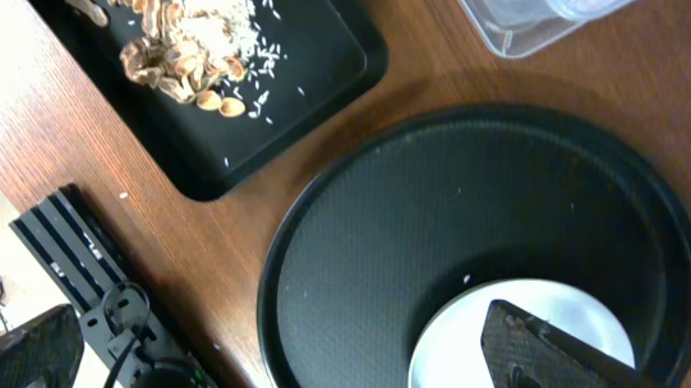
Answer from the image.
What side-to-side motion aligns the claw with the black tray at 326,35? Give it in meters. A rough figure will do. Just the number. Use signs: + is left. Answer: -0.03
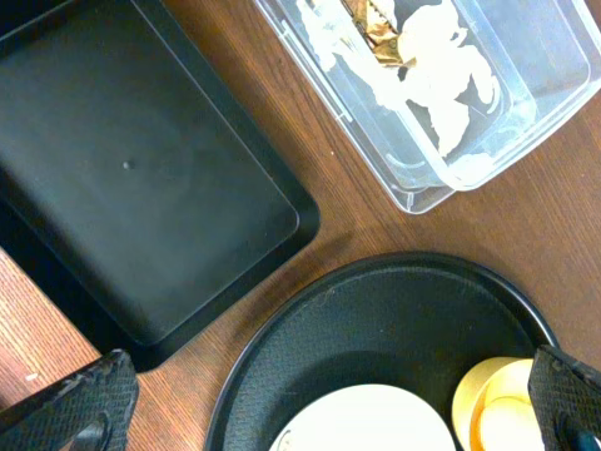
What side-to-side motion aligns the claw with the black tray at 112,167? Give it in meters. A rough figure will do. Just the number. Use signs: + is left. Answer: 0.17
